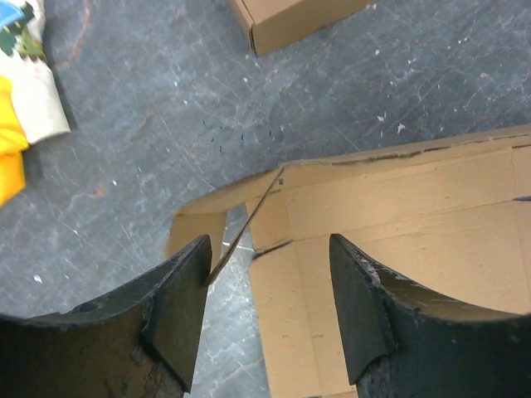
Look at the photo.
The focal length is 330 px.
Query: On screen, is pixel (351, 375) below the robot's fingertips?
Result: yes
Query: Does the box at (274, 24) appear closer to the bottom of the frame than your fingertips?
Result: no
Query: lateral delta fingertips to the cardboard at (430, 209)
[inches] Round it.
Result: right 7
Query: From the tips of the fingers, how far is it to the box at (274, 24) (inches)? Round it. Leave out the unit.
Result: 10
